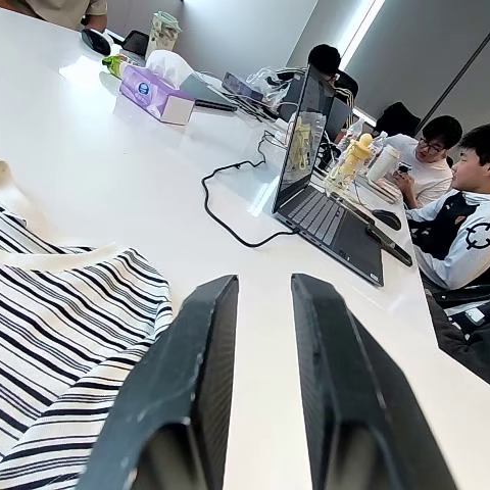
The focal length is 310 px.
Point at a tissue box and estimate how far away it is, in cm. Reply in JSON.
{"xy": [160, 99], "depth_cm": 63.4}
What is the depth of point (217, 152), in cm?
67.8
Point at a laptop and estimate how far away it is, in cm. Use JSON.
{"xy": [324, 222], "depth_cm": 67.1}
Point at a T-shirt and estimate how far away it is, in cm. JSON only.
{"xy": [49, 324], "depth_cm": 21.6}
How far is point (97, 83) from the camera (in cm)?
62.9
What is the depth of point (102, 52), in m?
0.81
